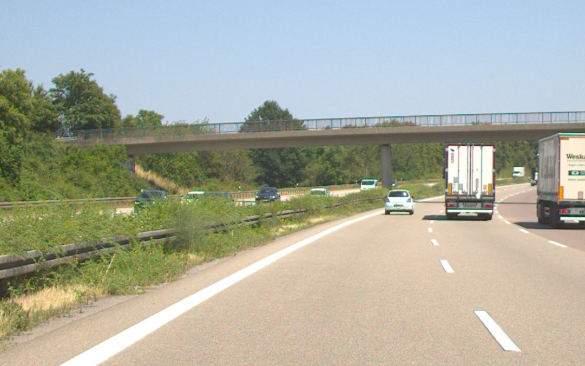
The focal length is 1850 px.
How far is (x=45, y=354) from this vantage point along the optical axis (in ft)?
57.0

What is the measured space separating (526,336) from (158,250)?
15.4 metres

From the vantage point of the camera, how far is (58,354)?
57.2 ft

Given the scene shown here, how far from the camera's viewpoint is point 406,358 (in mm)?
17270

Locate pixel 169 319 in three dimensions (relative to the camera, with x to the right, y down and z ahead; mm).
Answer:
(-1472, 1615, 22157)

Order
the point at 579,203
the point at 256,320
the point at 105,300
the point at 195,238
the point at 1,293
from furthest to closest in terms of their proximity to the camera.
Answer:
the point at 579,203
the point at 195,238
the point at 105,300
the point at 1,293
the point at 256,320

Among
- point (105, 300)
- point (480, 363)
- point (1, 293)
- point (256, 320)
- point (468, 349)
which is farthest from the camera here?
point (105, 300)

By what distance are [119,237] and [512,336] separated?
42.5ft

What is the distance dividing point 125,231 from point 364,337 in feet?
42.6

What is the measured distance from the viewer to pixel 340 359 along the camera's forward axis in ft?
56.4

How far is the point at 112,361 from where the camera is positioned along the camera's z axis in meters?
17.3

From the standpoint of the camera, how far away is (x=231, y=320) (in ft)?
72.9

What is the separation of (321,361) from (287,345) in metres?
1.81

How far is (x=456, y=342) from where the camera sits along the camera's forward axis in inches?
752

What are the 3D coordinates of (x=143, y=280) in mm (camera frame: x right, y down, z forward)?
(-2355, 1544, 29541)

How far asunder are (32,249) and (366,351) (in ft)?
27.3

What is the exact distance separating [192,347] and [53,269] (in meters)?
8.90

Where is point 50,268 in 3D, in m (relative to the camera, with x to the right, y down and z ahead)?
(-3.49, 1.23, 26.90)

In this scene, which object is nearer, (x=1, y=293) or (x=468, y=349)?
(x=468, y=349)

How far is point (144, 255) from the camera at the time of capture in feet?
105

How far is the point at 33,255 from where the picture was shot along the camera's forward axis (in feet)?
82.3

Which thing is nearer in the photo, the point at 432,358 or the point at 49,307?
the point at 432,358

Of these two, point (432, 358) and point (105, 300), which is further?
point (105, 300)
